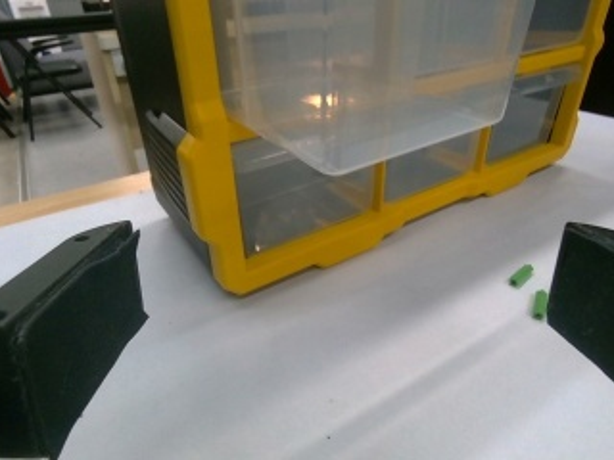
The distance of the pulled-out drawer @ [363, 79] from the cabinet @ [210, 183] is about 101 mm.
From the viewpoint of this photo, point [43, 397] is 60 mm away.
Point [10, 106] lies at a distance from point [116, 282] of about 3661 mm.
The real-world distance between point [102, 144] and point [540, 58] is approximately 2520 mm.
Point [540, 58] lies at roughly 347 mm from the camera.
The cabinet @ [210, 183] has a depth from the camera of 225 mm.
